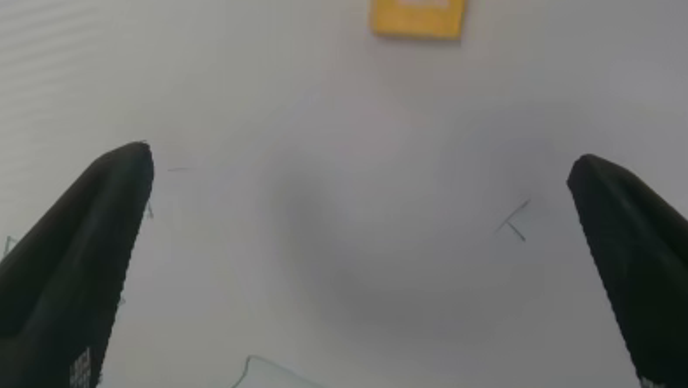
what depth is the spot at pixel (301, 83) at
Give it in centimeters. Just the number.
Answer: 20.9
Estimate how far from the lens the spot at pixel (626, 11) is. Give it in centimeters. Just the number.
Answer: 20.9
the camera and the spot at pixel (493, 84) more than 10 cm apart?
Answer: Yes
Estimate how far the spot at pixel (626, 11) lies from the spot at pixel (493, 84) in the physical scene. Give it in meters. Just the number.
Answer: 0.053
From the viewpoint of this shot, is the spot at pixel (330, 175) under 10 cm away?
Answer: No
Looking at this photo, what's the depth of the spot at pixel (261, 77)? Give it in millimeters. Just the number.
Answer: 207
